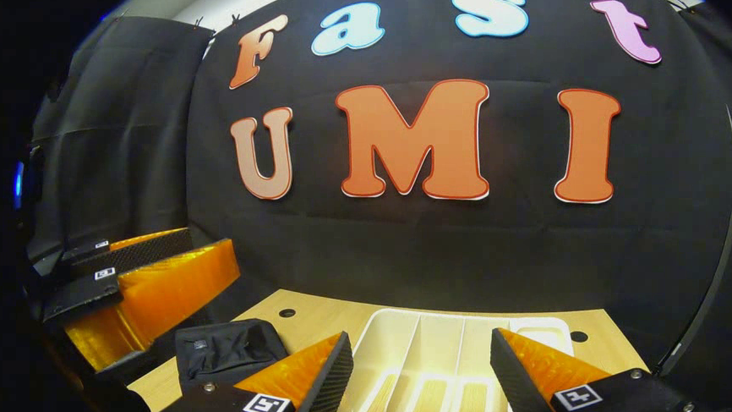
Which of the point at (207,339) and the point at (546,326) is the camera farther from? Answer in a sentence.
Of the point at (207,339) and the point at (546,326), the camera is farther from the point at (207,339).

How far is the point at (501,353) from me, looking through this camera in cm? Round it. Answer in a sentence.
From where the picture was taken, the point at (501,353) is about 11 centimeters away.

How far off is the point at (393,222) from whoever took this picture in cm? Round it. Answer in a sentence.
The point at (393,222) appears at a camera distance of 65 centimeters.

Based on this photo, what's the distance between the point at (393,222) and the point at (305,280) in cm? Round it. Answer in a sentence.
Taking depth into account, the point at (393,222) and the point at (305,280) are 41 centimeters apart.

